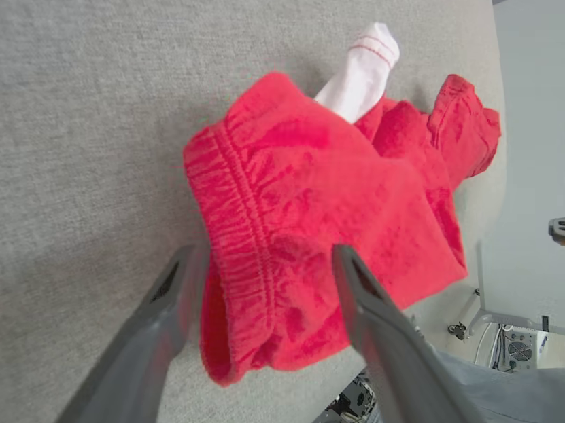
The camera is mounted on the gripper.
depth of point (118,58):
128mm
the elastic waistband at (239,242) distance to camera:
110mm
depth at point (549,174):
1156mm
point (272,187) depth:
111mm
foreground pick, point (119,70) vs point (25,37):
point (25,37)
point (415,345) depth:
68mm
depth of point (45,352):
110mm
